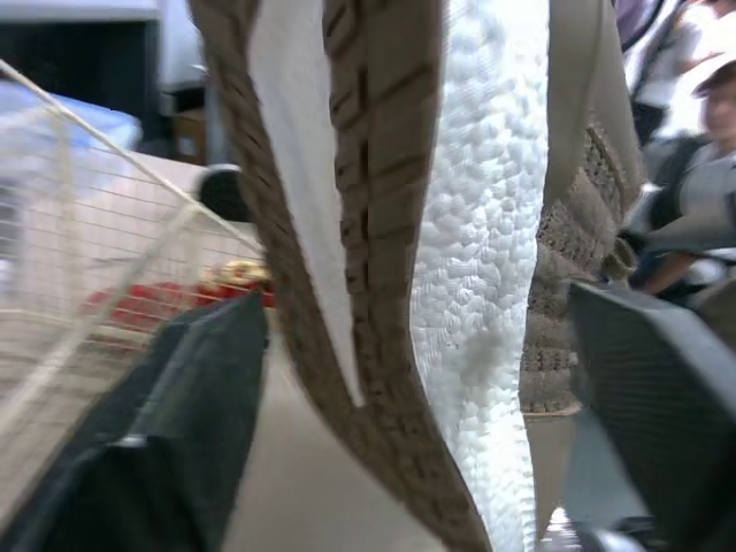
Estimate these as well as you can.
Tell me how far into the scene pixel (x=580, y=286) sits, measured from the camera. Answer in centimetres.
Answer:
About 9.4 centimetres
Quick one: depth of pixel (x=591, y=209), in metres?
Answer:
About 0.139 metres
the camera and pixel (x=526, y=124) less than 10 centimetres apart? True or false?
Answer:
True
